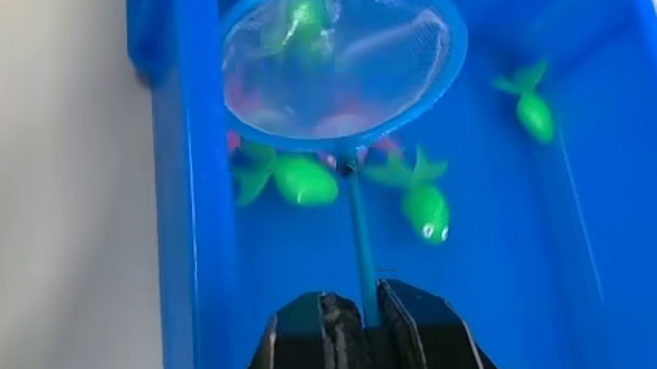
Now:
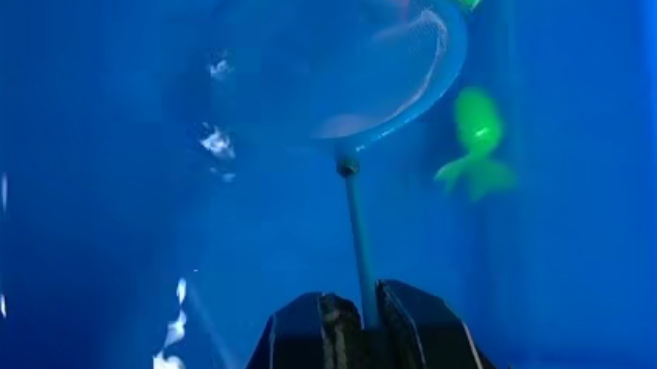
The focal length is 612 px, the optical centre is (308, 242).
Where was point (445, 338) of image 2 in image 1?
on the gripper
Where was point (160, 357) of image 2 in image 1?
out of view
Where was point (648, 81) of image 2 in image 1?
out of view
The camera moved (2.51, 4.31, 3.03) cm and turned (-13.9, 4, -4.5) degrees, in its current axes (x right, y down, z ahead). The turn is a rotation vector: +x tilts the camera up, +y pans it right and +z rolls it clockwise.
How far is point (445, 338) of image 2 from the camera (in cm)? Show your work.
Same point in image 1: it moves with the camera, so can't triangulate
Depth by eye ≈ 7.1 cm
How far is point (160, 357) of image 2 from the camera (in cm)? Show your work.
Same point in image 1: out of view, so can't triangulate
Depth by eye ≈ 16.0 cm
